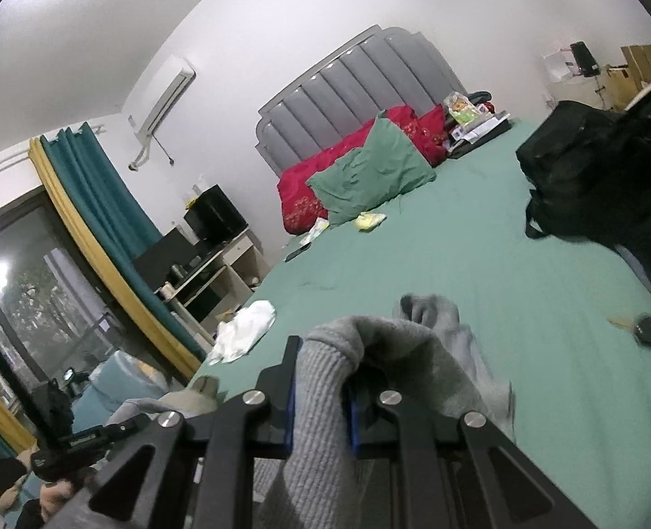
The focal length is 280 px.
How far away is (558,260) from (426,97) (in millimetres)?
1665

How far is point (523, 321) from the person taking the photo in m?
0.312

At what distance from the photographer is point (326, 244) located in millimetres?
1277

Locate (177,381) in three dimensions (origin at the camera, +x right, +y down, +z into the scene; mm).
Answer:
(-1133, 900, 1778)

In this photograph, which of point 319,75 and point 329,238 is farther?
point 319,75

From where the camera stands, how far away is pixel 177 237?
212.1cm

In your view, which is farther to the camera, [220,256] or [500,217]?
[220,256]

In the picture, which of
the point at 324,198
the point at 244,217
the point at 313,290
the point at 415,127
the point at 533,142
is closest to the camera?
the point at 533,142

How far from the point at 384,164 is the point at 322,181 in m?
0.445

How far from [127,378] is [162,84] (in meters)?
2.326

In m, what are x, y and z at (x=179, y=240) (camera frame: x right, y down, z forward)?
(-1.235, -0.209, 2.118)

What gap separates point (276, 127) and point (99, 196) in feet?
5.111

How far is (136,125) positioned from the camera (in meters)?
2.016

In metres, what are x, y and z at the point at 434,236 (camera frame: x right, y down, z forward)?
(0.286, -0.075, 0.687)

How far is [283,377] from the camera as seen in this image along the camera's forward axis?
0.288ft

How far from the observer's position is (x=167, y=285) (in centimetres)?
176.8

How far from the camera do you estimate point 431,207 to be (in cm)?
86.3

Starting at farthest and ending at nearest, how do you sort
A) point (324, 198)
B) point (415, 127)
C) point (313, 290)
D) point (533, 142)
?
point (324, 198) → point (415, 127) → point (313, 290) → point (533, 142)

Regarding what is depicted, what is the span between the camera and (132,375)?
1.033 m

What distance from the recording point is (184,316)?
177.2 centimetres

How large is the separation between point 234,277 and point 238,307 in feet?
0.955

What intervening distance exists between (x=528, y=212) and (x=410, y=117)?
3.500ft

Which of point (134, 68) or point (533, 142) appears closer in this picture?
point (533, 142)
